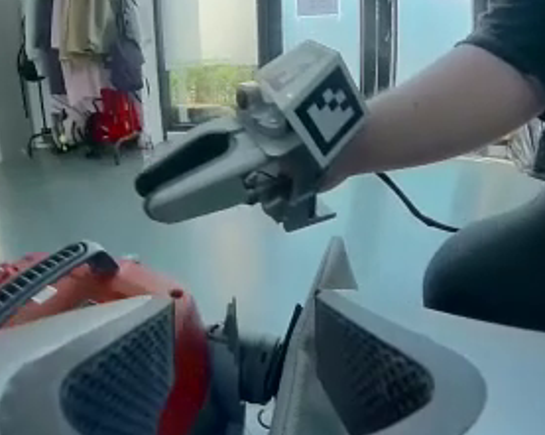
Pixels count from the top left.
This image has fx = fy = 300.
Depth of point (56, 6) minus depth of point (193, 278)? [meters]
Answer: 0.36
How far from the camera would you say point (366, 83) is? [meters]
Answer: 1.96
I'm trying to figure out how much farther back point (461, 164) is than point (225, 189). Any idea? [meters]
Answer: 1.62
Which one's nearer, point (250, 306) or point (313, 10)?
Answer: point (250, 306)
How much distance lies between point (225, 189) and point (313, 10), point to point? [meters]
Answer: 2.16
